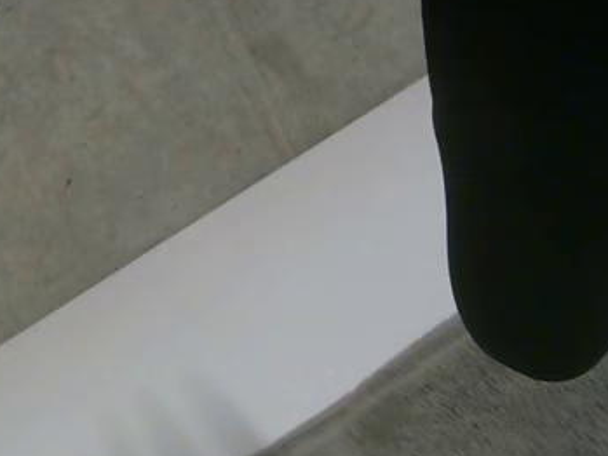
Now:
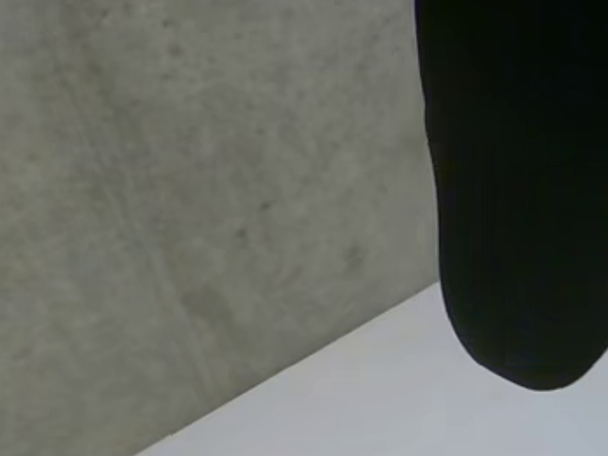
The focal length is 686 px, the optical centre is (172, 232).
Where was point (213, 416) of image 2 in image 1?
[288, 167]
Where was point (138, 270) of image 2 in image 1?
[203, 21]
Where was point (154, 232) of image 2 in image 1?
out of view
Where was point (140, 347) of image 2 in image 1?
[210, 102]
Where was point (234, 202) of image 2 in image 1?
out of view
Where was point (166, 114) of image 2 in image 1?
out of view
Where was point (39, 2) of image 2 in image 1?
out of view
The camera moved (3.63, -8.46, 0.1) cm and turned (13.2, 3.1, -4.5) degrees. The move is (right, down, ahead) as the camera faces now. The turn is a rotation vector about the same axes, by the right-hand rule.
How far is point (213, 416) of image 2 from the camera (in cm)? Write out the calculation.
In image 1: (288, 167)
Lens distortion: small
Without the rotation = (288, 167) rotated by (-13.2, -3.1, 4.5) degrees = (249, 333)
Disparity in y = 333 - 416 = -83 px
Pixels from centre = 333 - 232 = 101 px
Depth = (focal length * move down - pixels from centre * move ahead) / disparity = (686 * (-8.46) - 101 * 0.1) / (-83) = (-5803.56 - 10.1) / (-83) = -5813.66 / (-83) = 70.0 cm
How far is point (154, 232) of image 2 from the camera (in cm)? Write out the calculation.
In image 1: out of view, so can't triangulate
Estimated depth: about 68.9 cm
